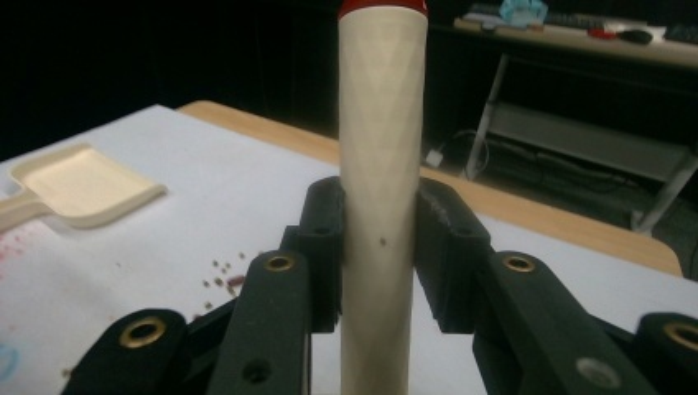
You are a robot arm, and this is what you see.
Of point (310,23) and point (660,293), which one is farther from the camera?
1: point (660,293) 2: point (310,23)
2

I want to know how far point (33,119) is from point (660,293).
1: 1.42 m 2: 0.72 m
1

Now determine: point (606,293) or point (170,74), which is farther from the camera?
1: point (606,293) 2: point (170,74)
2

Estimate depth: point (33,119).
1: 1.02 m 2: 0.54 m
1

what is distance of point (644,379) to the camera
1: 0.05 m 2: 0.08 m
1

How far would I have to move to get from point (170,74) to point (644,379) in a straight line?
1: 1.53 m 2: 1.05 m
1

